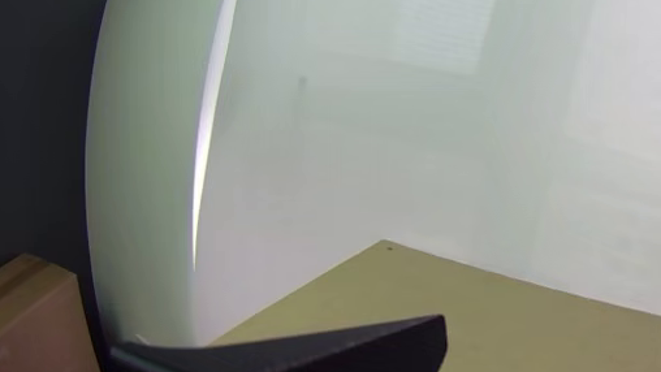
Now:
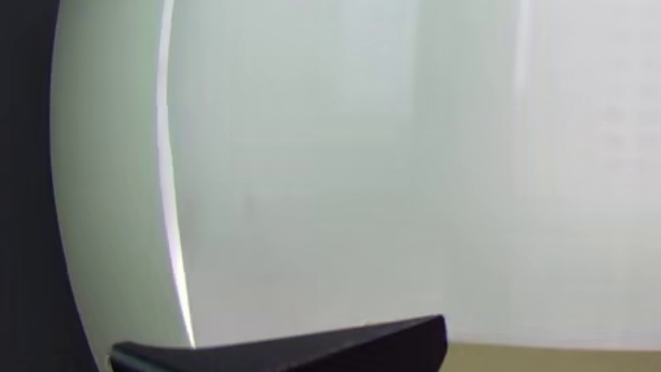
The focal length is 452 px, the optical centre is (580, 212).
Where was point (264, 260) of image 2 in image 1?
[292, 149]
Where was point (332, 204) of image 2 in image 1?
[379, 103]
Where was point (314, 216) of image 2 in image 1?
[357, 112]
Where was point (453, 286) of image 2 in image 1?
[482, 209]
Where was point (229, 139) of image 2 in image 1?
[290, 24]
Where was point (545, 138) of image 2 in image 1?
[608, 79]
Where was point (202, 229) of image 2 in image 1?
[236, 109]
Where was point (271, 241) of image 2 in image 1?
[305, 130]
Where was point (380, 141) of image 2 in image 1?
[445, 49]
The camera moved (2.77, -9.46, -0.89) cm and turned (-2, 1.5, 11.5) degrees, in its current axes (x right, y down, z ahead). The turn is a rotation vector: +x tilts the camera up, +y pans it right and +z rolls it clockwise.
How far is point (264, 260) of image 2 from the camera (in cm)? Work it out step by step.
Match in image 1: (292, 149)
Lens distortion: too large to triangulate
Depth by eye ≈ 53.7 cm
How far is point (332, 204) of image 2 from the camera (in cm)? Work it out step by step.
Match in image 1: (379, 103)
Lens distortion: too large to triangulate
Depth by eye ≈ 52.9 cm
